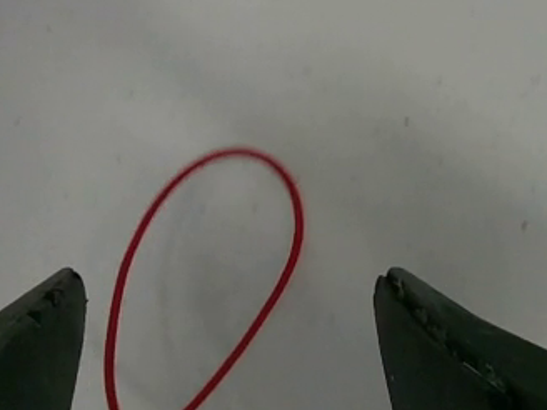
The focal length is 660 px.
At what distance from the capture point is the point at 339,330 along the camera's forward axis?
0.213m

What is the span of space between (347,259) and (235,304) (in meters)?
0.043

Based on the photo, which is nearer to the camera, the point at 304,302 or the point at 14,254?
the point at 304,302

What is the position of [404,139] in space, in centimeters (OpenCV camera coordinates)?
(4.2, -2.1, 21.6)

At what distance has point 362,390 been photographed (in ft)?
0.679

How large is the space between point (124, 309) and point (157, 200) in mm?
43

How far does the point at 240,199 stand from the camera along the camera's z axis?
234 millimetres

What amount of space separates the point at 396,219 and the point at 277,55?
0.075 metres

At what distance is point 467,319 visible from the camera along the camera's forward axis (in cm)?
11.2

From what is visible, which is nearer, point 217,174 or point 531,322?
point 531,322

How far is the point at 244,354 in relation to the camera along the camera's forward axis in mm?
224

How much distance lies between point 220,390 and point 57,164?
0.117 m

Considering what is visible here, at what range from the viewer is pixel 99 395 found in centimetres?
24.1

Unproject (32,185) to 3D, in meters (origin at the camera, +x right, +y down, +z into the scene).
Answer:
(-0.103, -0.008, 0.271)

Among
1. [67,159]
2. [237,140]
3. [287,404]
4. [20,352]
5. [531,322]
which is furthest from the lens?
[67,159]

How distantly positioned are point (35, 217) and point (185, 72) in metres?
0.088

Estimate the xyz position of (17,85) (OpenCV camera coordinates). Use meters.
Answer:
(-0.116, -0.053, 0.285)

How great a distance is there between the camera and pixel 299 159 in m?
0.228

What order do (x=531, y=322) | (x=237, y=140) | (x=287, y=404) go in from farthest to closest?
(x=237, y=140), (x=287, y=404), (x=531, y=322)

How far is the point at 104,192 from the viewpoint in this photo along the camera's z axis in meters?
0.257

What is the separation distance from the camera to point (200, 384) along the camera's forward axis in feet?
0.747

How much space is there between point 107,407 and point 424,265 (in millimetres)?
126

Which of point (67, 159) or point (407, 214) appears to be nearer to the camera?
point (407, 214)
